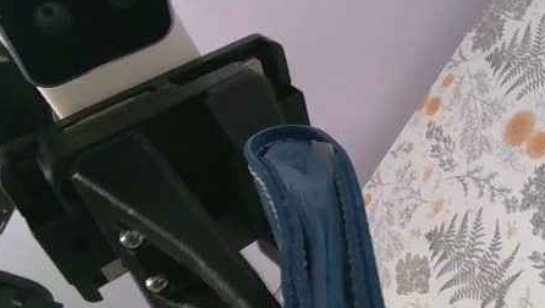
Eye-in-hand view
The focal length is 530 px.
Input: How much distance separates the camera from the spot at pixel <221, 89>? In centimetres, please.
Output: 16cm
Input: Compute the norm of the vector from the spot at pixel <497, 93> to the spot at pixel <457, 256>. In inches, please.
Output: 8in
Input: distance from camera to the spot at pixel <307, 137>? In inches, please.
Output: 4in
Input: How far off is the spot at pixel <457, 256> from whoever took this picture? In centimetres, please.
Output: 53cm
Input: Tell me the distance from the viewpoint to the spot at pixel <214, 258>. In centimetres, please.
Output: 13cm
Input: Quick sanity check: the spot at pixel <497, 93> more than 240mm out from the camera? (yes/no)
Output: yes
